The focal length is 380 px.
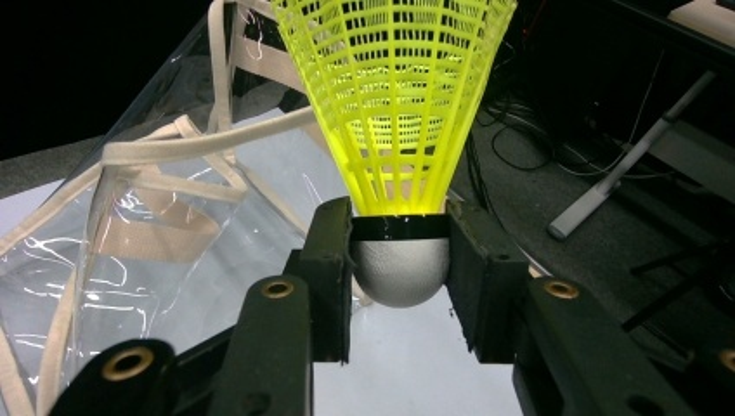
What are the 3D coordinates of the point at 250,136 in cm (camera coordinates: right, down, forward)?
(-5.5, -3.5, 17.9)

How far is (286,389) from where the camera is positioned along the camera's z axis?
4.8 cm

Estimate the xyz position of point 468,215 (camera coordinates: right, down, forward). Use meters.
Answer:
(0.026, 0.002, 0.094)

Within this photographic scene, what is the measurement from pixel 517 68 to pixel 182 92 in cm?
175.4

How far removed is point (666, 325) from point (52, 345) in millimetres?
1480

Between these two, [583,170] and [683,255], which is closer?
[683,255]

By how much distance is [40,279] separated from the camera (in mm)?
309

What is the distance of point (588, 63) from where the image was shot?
4.491ft

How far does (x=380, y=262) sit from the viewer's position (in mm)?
91

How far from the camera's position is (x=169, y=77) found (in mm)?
302

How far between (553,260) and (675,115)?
23.54 inches

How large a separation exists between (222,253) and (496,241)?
0.32 meters

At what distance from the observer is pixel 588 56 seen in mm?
1362

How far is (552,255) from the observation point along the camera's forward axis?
1.27 m

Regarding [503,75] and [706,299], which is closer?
[706,299]

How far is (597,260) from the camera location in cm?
128.6

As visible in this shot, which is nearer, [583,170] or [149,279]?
[149,279]

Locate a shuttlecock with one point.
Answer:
(401, 130)
